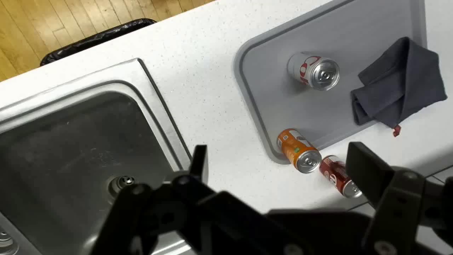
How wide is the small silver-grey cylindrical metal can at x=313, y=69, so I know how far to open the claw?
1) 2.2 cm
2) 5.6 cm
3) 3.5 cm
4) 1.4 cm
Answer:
2)
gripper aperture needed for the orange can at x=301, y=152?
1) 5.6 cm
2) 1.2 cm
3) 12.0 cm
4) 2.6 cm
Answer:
1)
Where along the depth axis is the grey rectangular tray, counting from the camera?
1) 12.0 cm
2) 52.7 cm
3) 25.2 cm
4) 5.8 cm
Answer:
2)
